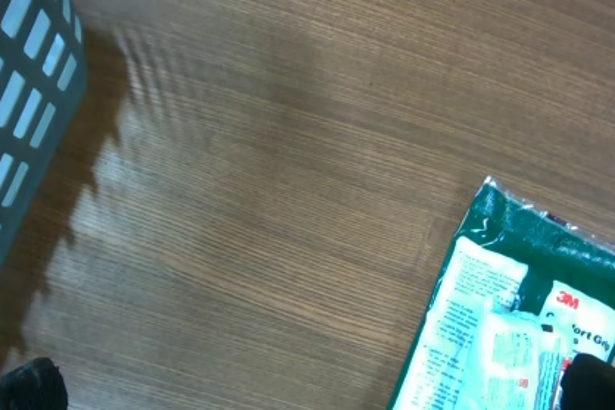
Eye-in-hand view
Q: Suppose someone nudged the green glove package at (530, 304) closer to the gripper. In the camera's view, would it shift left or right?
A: Left.
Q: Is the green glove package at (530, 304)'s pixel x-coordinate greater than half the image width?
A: Yes.
